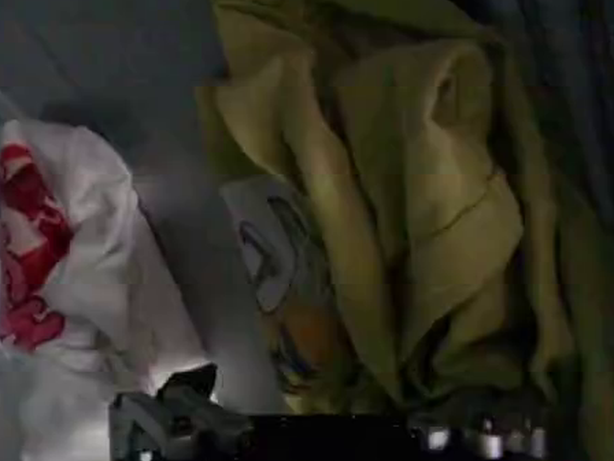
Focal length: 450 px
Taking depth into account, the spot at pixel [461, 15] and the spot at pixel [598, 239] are seven centimetres apart.
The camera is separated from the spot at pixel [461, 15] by twelve centimetres.
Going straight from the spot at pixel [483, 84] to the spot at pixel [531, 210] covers four centimetres.
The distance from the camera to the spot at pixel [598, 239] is thirteen centimetres.
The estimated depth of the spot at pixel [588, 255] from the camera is thirteen centimetres.
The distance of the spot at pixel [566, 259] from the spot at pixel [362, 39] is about nine centimetres.
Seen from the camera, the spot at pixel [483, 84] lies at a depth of twelve centimetres.
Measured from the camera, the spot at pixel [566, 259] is thirteen centimetres away.
